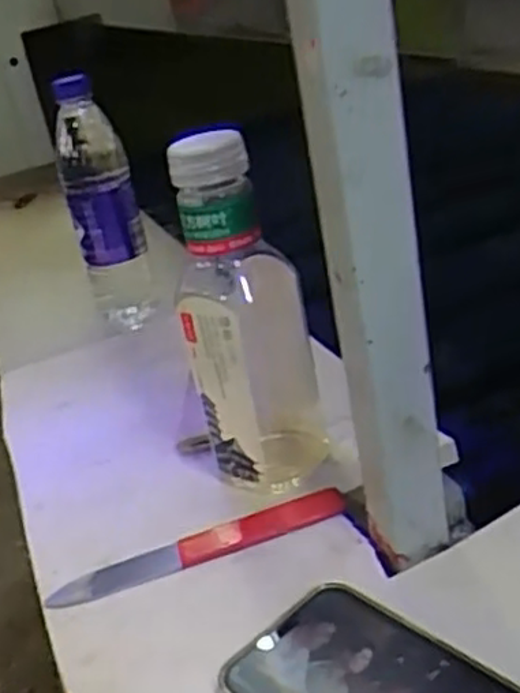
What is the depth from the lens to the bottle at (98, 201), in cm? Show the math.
Edge pixels: (65, 75), (140, 328)
Real span across the line of sight ≈ 24.5 cm
Span in the image = √((140 - 65)² + (328 - 75)²) = 264 px
Focal length ≈ 860 px
Depth = focal length · real span / span in the image = 860 · 24.5 / 264 = 79.8 cm
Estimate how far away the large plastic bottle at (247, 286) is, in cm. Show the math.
Edge pixels: (208, 130), (277, 490)
Real span across the line of sight ≈ 21.1 cm
Span in the image = √((277 - 208)² + (490 - 130)²) = 367 px
Depth = focal length · real span / span in the image = 860 · 21.1 / 367 = 49.4 cm
